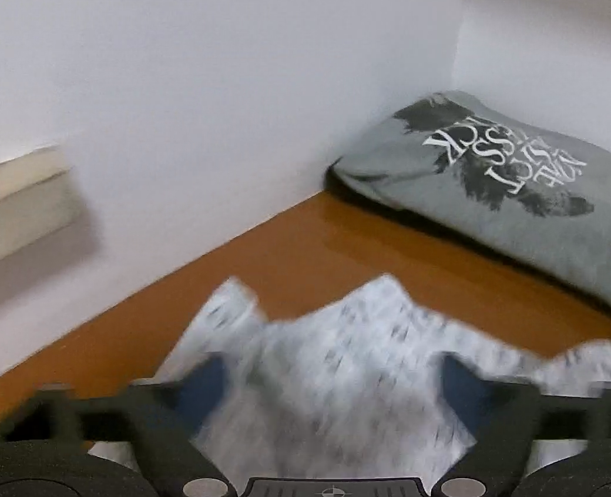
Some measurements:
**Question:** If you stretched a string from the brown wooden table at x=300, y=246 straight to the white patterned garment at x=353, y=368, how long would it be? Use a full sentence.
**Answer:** The estimated distance from the white patterned garment at x=353, y=368 to the brown wooden table at x=300, y=246 is 13.5 centimetres.

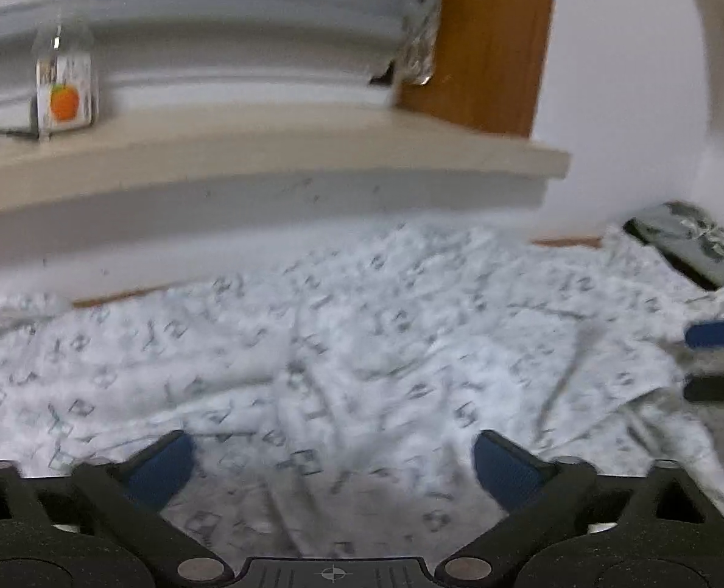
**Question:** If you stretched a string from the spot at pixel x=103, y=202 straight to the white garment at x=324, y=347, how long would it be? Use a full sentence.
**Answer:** The estimated distance from the white garment at x=324, y=347 to the spot at pixel x=103, y=202 is 16.9 centimetres.

